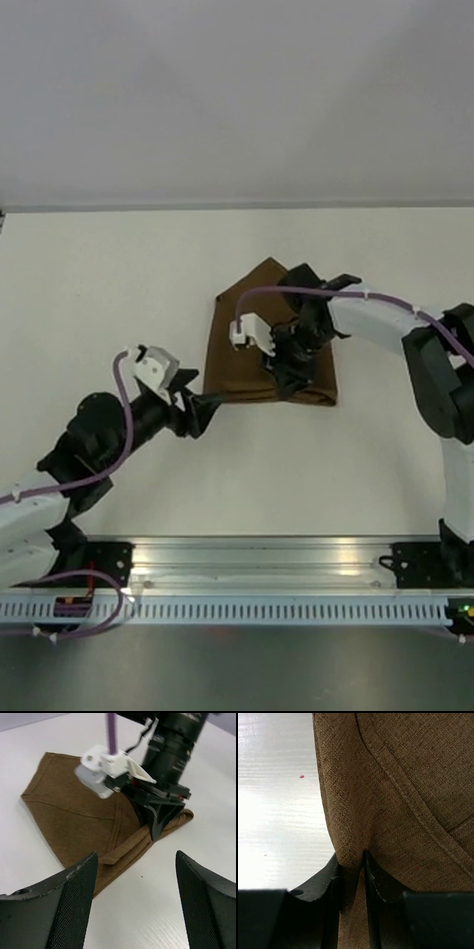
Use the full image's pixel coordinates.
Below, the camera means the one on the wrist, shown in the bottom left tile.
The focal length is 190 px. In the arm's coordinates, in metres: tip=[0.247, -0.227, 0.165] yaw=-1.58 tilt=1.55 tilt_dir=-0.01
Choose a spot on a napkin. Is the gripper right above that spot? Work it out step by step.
Napkin: at (70, 811)
Spot straight below the gripper: (121, 912)
Error right in the image ≈ -0.102 m
Error up in the image ≈ 0.170 m
Image right, in the arm's axes = (cos(yaw), sin(yaw)) = (cos(-1.58), sin(-1.58)) = (-0.009, -1.000)
Image up, in the arm's axes = (-sin(yaw), cos(yaw)) = (1.000, -0.009)
Move = error right × image right + error up × image up = -0.102 × (-0.009, -1.000) + 0.170 × (1.000, -0.009) = (0.171, 0.100) m
Target = tip + move = (0.247, -0.227) + (0.171, 0.100) = (0.418, -0.127) m
Distance to move = √(0.171² + 0.100²) = 0.198 m
Lined up (within 0.02 m)? 0.198 ≥ 0.02, so no
